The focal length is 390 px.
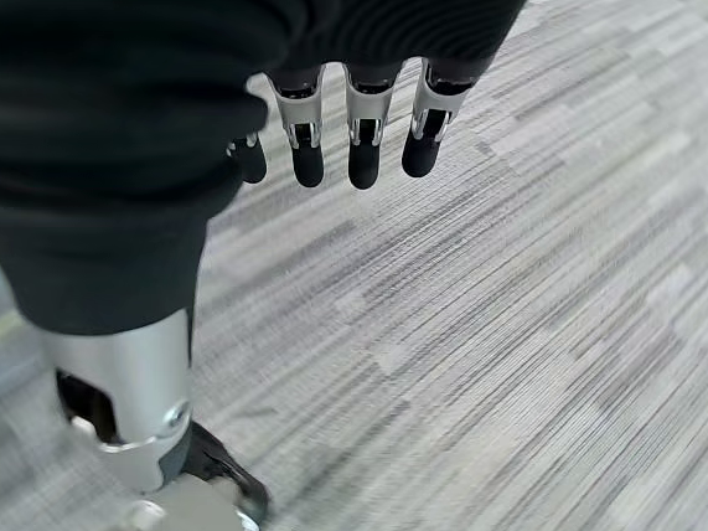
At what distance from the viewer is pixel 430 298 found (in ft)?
1.967

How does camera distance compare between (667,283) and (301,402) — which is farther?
(667,283)

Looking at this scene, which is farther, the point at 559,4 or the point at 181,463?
the point at 559,4

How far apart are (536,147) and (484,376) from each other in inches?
18.67

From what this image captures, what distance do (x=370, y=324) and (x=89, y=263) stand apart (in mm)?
516

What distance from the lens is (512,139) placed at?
30.77 inches

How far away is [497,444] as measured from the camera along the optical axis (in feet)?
1.693

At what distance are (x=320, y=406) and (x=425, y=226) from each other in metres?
0.339

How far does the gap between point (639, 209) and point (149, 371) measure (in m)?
0.864

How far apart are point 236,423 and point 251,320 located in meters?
0.140

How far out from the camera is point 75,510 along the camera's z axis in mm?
416

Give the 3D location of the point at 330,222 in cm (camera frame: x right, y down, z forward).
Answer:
(-3.9, -7.0, 64.1)

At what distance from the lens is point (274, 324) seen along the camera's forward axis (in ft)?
1.798

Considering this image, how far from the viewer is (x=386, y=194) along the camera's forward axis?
2.239 feet

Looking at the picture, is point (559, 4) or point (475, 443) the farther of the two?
point (559, 4)

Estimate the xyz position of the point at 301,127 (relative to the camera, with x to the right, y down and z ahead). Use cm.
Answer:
(-2.1, -5.6, 16.1)

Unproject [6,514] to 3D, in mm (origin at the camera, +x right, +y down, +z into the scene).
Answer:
(-400, 286, 405)

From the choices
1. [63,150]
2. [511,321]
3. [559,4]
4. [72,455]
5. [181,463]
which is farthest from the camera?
[559,4]

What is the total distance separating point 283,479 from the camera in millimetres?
462

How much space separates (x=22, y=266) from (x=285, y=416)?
477mm

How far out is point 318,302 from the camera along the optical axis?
0.572 m

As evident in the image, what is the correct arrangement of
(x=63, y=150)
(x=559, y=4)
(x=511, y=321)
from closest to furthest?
(x=63, y=150) → (x=511, y=321) → (x=559, y=4)

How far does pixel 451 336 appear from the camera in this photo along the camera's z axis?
57.5 cm
